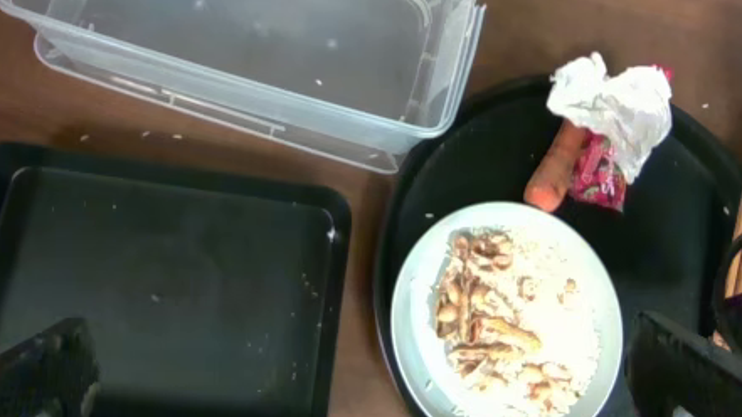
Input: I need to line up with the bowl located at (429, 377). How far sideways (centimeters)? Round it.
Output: 5 cm to the right, approximately.
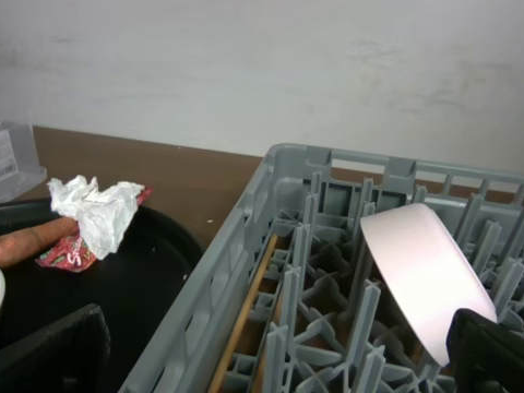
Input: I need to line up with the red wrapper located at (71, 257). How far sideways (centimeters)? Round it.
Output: 21 cm to the left, approximately.
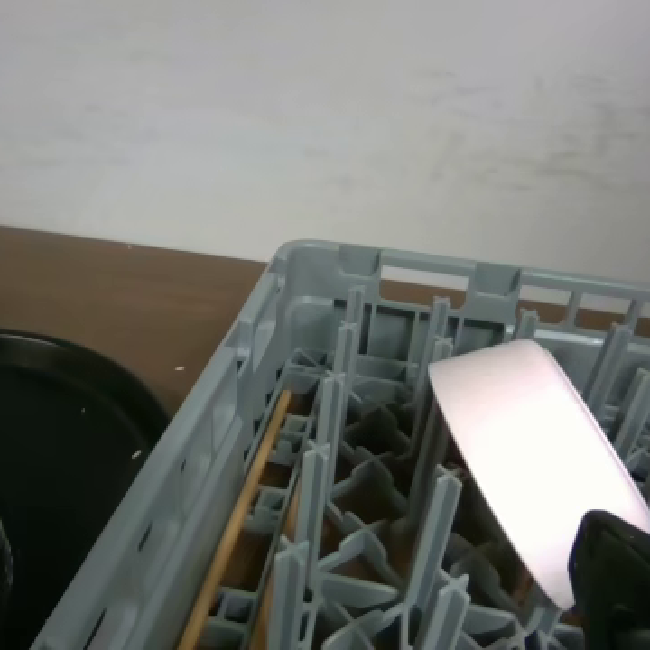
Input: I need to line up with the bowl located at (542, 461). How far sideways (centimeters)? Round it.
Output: 10 cm to the right, approximately.
